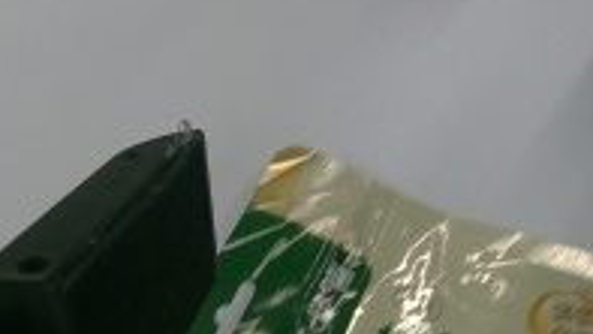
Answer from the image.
What's the camera's distance to point x=16, y=167 (mm)? Answer in JSON.
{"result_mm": 300}
For this image, determine the depth of point x=121, y=284. Give it in mm. Answer in JSON.
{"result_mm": 76}
Distance of point x=489, y=160 from camera < 600 millimeters? Answer in JSON.
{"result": true}
is point x=224, y=290 nearer to camera compared to point x=58, y=266
Answer in JSON.
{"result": false}
